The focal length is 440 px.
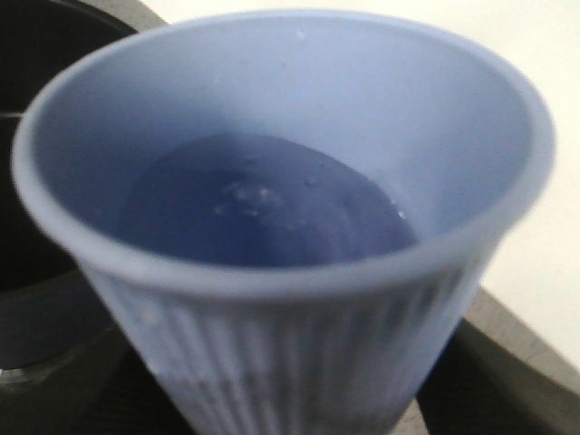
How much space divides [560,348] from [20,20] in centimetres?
46.4

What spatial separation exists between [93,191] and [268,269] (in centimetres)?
5.3

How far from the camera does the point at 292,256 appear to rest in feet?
0.393

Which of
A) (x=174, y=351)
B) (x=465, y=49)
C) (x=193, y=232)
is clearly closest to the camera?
(x=174, y=351)

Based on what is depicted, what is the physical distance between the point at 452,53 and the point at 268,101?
0.139ft

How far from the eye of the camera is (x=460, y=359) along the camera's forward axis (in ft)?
0.265

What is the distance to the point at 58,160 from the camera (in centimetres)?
7.3

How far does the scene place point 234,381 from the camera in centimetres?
6.1

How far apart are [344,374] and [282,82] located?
0.068 metres

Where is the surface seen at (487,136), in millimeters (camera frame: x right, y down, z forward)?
(34, -12, 78)

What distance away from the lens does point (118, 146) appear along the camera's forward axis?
0.089m

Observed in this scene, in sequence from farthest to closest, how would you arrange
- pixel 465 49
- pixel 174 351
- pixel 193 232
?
1. pixel 193 232
2. pixel 465 49
3. pixel 174 351

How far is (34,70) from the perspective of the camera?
0.240 m

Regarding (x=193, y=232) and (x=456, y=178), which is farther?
(x=193, y=232)

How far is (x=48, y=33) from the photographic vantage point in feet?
0.753

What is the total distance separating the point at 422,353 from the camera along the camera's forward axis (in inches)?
2.78

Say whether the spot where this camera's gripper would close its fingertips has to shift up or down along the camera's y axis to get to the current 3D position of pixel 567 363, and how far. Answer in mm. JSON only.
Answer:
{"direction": "down", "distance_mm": 104}

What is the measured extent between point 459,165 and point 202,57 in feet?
0.191

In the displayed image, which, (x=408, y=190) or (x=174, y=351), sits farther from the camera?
(x=408, y=190)

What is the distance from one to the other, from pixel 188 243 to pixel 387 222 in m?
0.050

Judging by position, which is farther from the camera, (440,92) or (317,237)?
(317,237)

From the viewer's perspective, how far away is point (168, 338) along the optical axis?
6.1cm

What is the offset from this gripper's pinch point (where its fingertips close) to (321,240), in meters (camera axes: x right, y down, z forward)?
(0.007, -0.023, 0.000)

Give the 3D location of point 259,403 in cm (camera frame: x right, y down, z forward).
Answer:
(-0.5, 2.8, 6.4)

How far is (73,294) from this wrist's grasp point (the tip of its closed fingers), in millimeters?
90

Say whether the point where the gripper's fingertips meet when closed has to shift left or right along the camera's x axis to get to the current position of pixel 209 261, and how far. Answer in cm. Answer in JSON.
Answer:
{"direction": "left", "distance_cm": 2.3}

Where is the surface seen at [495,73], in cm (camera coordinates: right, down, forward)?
(3.6, -2.4, 7.9)
